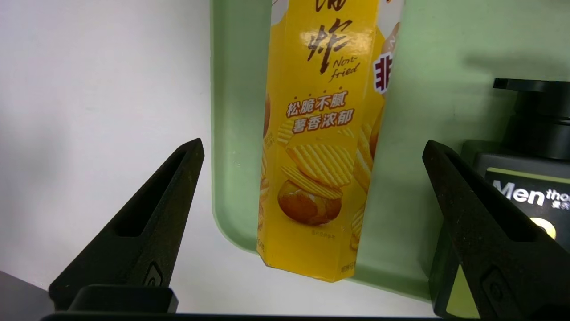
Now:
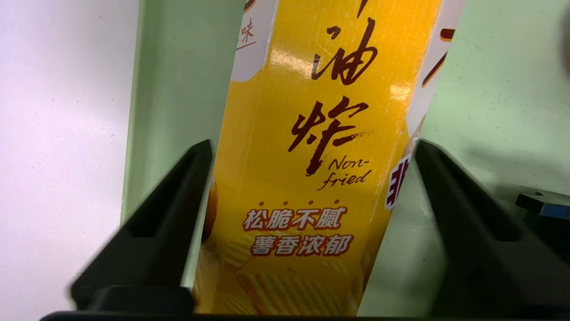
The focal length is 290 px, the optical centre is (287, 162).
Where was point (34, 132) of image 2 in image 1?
[152, 100]
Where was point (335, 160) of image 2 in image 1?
[336, 61]
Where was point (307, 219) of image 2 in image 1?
[324, 103]
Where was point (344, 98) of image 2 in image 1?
[337, 19]
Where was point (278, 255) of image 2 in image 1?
[309, 130]
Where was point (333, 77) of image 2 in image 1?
[328, 7]
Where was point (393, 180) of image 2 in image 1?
[378, 70]
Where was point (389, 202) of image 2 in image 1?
[379, 87]
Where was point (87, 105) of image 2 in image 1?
[182, 75]
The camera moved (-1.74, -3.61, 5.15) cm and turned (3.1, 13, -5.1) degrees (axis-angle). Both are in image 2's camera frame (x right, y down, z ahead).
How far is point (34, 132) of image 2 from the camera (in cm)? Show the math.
Match in image 1: (152, 100)
Lens distortion: small
With the camera's turn undone = (152, 100) rotated by (-3.1, -13, 5.1) degrees = (70, 92)
Shift in y = 92 - 132 = -40 px
Pixels from centre = 92 - 162 = -70 px
Depth = (focal length · move down - pixels from centre · move ahead) / shift = (290 · (-3.61) - (-70) · 5.15) / (-40) = (-1046.9 - (-360.5)) / (-40) = -686.4 / (-40) = 17.2 cm
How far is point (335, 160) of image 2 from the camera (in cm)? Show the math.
Match in image 1: (336, 61)
Lens distortion: small
With the camera's turn undone = (336, 61) rotated by (-3.1, -13, 5.1) degrees = (277, 81)
Shift in y = 81 - 160 = -79 px
Pixels from centre = 81 - 162 = -81 px
Depth = (focal length · move down - pixels from centre · move ahead) / shift = (290 · (-3.61) - (-81) · 5.15) / (-79) = (-1046.9 - (-417.15)) / (-79) = -629.75 / (-79) = 8.0 cm
